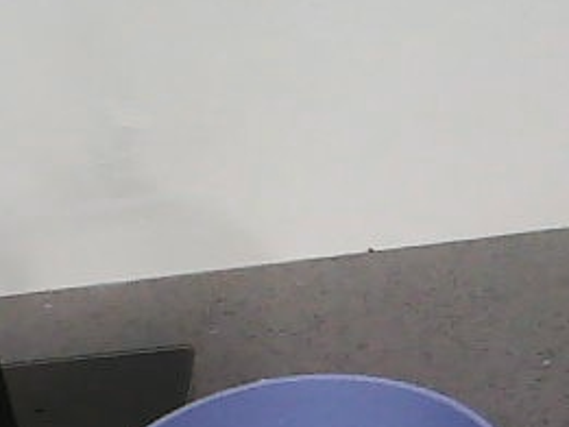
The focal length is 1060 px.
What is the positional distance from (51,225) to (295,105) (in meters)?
0.175

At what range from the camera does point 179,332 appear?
616 mm

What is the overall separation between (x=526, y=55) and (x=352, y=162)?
0.117 metres

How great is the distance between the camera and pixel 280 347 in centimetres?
58.2

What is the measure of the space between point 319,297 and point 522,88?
0.170 meters

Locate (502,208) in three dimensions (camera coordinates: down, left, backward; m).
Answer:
(-0.003, -0.135, -0.670)

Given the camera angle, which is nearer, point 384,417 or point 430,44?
point 384,417

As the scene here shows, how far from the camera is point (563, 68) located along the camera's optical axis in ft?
2.072

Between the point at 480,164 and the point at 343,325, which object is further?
the point at 480,164

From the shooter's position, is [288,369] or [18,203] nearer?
[288,369]

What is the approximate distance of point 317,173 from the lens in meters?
0.661

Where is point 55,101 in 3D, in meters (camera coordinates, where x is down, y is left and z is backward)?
(-0.067, 0.138, -0.642)

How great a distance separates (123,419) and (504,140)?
0.936 feet

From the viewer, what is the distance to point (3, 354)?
0.622 m

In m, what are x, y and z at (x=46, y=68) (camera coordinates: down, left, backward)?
(-0.086, 0.141, -0.633)

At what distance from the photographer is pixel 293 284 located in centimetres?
65.2

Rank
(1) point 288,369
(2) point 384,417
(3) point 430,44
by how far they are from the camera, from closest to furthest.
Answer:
(2) point 384,417, (1) point 288,369, (3) point 430,44

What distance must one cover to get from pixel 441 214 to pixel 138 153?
19.2 cm

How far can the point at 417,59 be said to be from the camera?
2.067 ft

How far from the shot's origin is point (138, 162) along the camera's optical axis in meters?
0.658

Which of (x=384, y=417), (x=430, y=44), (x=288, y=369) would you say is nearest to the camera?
(x=384, y=417)

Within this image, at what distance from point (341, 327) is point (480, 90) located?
165mm

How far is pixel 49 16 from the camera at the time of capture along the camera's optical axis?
2.035 feet
